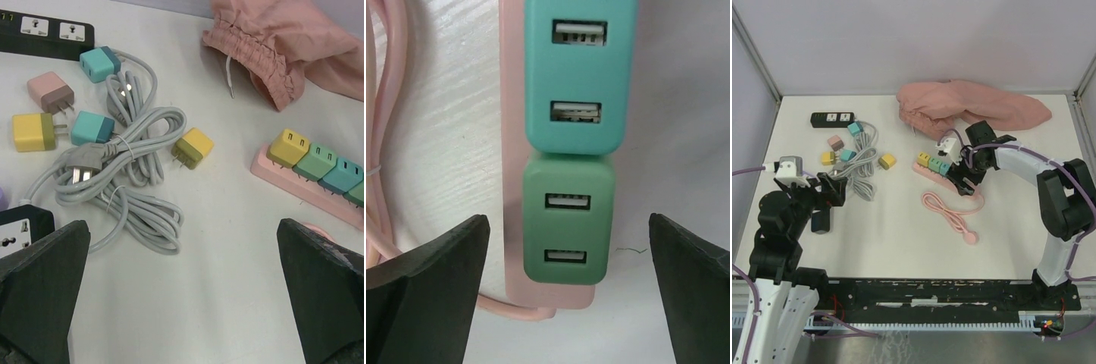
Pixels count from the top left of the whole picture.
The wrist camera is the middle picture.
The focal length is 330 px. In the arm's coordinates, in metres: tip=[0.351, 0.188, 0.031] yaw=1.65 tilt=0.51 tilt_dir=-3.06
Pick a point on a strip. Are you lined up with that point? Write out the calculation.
Strip: pixel (512, 228)
Going straight down, the gripper lands at: (567, 220)
Offset right in the image ≈ -0.024 m
Offset up in the image ≈ -0.003 m
Image right, in the arm's axes = (cos(yaw), sin(yaw)) = (cos(1.65), sin(1.65)) = (-0.079, 0.997)
Image up, in the arm's axes = (-sin(yaw), cos(yaw)) = (-0.997, -0.079)
Move = offset right · image right + offset up · image up = -0.024 · (-0.079, 0.997) + (-0.003) · (-0.997, -0.079) = (0.005, -0.024) m
Goal = tip + move = (0.351, 0.188) + (0.005, -0.024) = (0.356, 0.164) m
Distance to move = √(0.005² + (-0.024)²) = 0.025 m
Lined up (within 0.02 m)? 0.025 ≥ 0.02, so no
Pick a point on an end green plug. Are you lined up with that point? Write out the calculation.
End green plug: pixel (568, 228)
Going straight down, the gripper lands at: (567, 220)
Offset right in the image ≈ 0.002 m
Offset up in the image ≈ 0.024 m (measured parallel to the ground, though from here the point appears below the landing spot)
Image right, in the arm's axes = (cos(yaw), sin(yaw)) = (cos(1.65), sin(1.65)) = (-0.079, 0.997)
Image up, in the arm's axes = (-sin(yaw), cos(yaw)) = (-0.997, -0.079)
Move = offset right · image right + offset up · image up = 0.002 · (-0.079, 0.997) + 0.024 · (-0.997, -0.079) = (-0.024, 0.000) m
Goal = tip + move = (0.351, 0.188) + (-0.024, 0.000) = (0.327, 0.188) m
Distance to move = √((-0.024)² + 0.000²) = 0.024 m
Lined up (within 0.02 m)? 0.024 ≥ 0.02, so no
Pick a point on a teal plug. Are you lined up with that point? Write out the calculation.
Teal plug: pixel (577, 72)
Going straight down, the gripper lands at: (567, 220)
Offset right in the image ≈ 0.004 m
Offset up in the image ≈ 0.067 m
Image right, in the arm's axes = (cos(yaw), sin(yaw)) = (cos(1.65), sin(1.65)) = (-0.079, 0.997)
Image up, in the arm's axes = (-sin(yaw), cos(yaw)) = (-0.997, -0.079)
Move = offset right · image right + offset up · image up = 0.004 · (-0.079, 0.997) + 0.067 · (-0.997, -0.079) = (-0.067, -0.001) m
Goal = tip + move = (0.351, 0.188) + (-0.067, -0.001) = (0.284, 0.187) m
Distance to move = √((-0.067)² + (-0.001)²) = 0.067 m
Lined up (within 0.02 m)? 0.067 ≥ 0.02, so no
